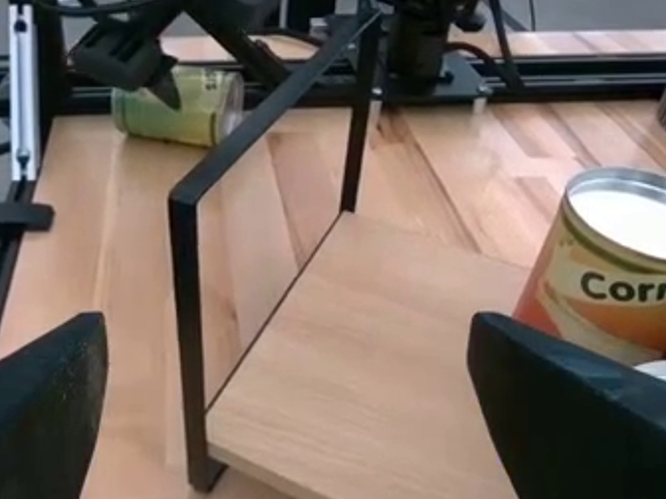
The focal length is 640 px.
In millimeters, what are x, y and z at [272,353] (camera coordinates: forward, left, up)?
(332, 32, -54)

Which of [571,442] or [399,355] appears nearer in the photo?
[571,442]

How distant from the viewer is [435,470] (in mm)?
297

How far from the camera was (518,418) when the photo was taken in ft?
0.319

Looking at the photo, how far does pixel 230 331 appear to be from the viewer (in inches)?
15.64

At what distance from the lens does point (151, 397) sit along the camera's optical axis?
13.89 inches

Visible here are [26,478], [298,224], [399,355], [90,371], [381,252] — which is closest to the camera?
[26,478]

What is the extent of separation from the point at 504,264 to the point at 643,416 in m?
0.346

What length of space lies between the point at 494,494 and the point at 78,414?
24.5 cm

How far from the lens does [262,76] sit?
1.961 ft

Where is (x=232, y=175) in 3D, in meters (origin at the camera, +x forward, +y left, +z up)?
(0.530, 0.085, 0.062)

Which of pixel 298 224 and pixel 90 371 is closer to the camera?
pixel 90 371

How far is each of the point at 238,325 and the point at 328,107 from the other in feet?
1.004

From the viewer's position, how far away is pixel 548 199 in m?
0.551

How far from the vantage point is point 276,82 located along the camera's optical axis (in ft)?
1.982

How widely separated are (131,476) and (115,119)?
33.5 centimetres

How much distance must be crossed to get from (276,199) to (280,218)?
0.088 feet

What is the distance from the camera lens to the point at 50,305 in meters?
0.394

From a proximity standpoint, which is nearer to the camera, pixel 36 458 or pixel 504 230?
pixel 36 458

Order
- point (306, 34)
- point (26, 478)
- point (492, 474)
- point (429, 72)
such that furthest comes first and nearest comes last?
point (306, 34)
point (429, 72)
point (492, 474)
point (26, 478)

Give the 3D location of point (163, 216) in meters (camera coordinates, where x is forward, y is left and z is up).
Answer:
(0.478, 0.130, 0.025)

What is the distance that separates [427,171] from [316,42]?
0.826 feet

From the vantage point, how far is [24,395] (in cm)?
7.0
